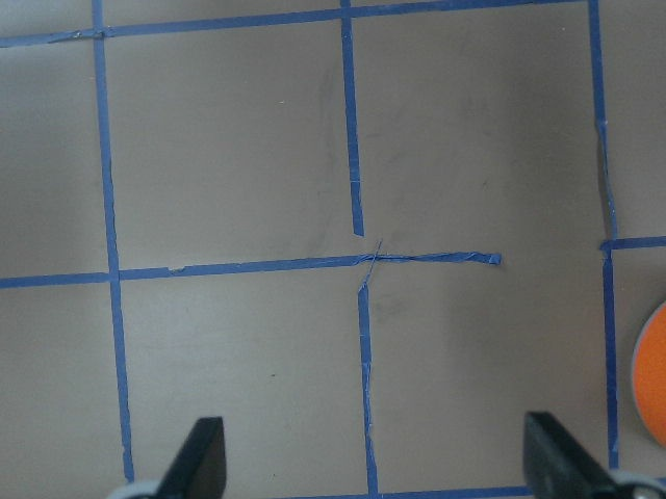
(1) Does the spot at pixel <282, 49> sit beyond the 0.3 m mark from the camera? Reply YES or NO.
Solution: YES
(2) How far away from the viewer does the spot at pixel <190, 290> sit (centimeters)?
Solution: 47 cm
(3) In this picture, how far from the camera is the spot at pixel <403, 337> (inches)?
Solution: 18 in
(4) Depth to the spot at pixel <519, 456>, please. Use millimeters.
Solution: 465 mm
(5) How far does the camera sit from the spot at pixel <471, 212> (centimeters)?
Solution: 46 cm
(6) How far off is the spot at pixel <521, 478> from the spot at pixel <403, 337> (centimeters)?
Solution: 18 cm
